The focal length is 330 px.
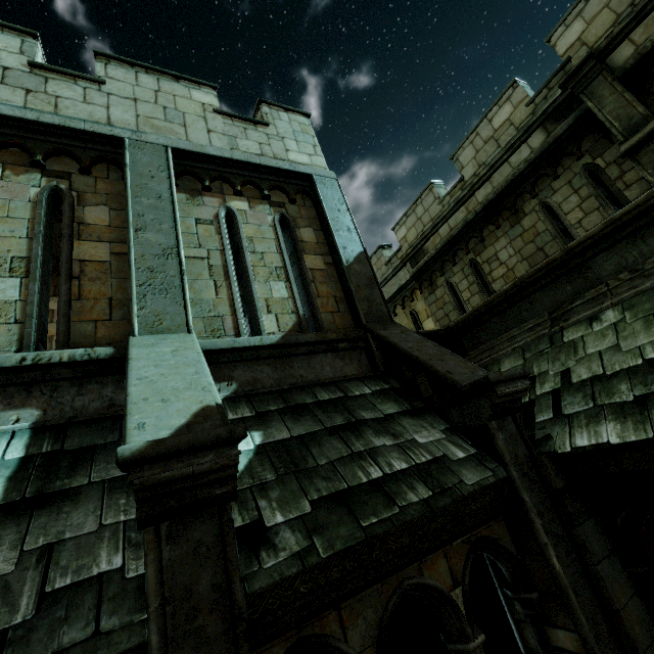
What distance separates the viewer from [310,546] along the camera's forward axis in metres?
2.36

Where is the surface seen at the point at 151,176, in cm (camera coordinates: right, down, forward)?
(-259, -223, 484)

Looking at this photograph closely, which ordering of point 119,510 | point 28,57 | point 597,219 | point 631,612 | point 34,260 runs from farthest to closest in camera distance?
point 597,219, point 28,57, point 34,260, point 631,612, point 119,510

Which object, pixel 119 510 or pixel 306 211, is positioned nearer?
pixel 119 510

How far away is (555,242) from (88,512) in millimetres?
9262

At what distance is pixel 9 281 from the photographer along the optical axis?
3.65 metres

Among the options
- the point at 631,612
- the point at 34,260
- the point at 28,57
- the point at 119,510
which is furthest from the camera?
the point at 28,57

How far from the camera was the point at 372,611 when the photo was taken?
2.55m

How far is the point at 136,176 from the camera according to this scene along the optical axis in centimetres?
473

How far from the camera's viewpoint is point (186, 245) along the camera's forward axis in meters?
4.82

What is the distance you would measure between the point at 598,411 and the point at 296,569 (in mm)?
3214

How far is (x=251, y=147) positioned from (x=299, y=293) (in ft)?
10.0

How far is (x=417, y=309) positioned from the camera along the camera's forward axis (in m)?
11.4

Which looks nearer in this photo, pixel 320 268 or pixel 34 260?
pixel 34 260

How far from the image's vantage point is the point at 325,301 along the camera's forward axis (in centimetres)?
544

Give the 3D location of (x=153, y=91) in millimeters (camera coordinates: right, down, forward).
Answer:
(-3052, -4150, 5762)

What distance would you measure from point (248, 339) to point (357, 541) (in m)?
2.68

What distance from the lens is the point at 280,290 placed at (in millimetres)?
5156

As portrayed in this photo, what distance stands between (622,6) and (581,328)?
6.78m

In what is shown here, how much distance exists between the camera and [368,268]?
5.89 m

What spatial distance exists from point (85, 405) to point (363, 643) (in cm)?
331

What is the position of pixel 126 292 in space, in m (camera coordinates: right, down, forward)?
(-2.54, -0.43, 4.13)
